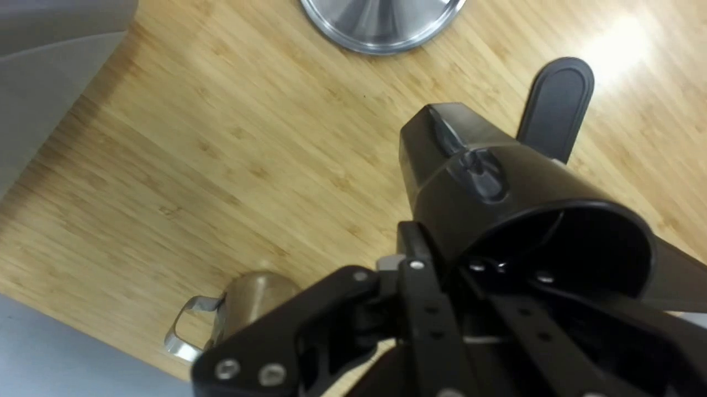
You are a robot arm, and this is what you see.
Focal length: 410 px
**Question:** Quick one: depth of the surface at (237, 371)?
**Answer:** Approx. 84 mm

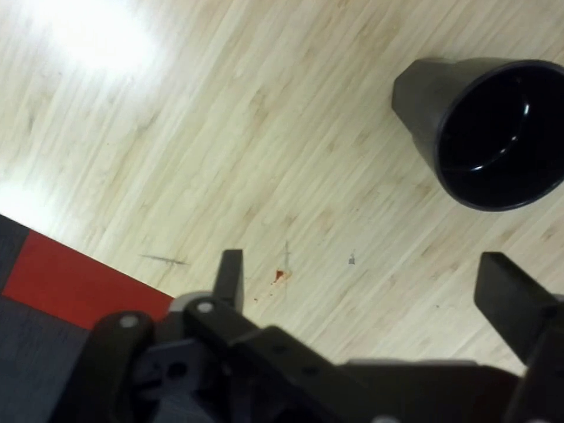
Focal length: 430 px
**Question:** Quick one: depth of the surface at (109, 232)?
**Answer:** Approx. 387 mm

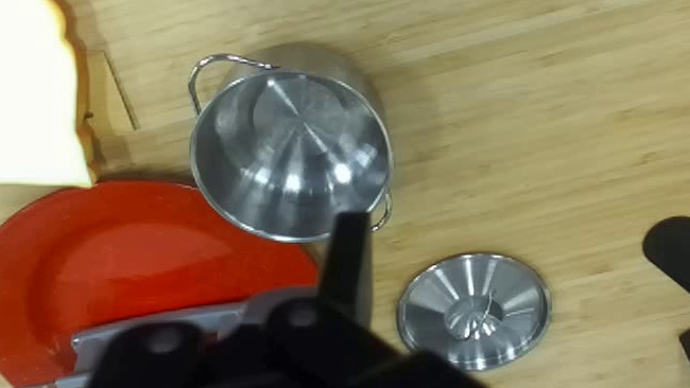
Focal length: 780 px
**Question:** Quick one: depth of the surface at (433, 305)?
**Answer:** Approx. 616 mm

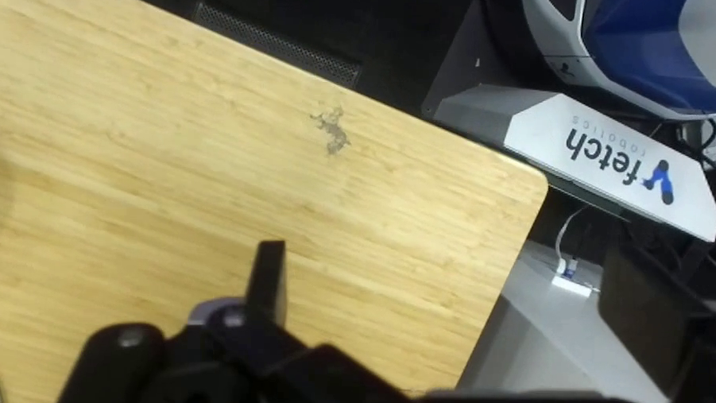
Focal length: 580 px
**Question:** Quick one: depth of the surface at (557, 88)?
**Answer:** Approx. 1208 mm

